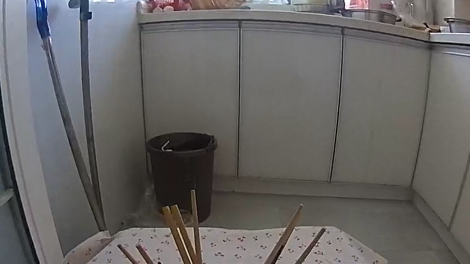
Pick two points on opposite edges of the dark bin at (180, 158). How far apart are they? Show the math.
Actual span: about 21.5 cm
Edges: (152, 173), (212, 179)
Span in the image = sqrt((212 - 152)^2 + (179 - 173)^2) = 60 px
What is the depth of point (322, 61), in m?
1.142
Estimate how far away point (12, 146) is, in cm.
42.6
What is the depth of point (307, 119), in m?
1.242
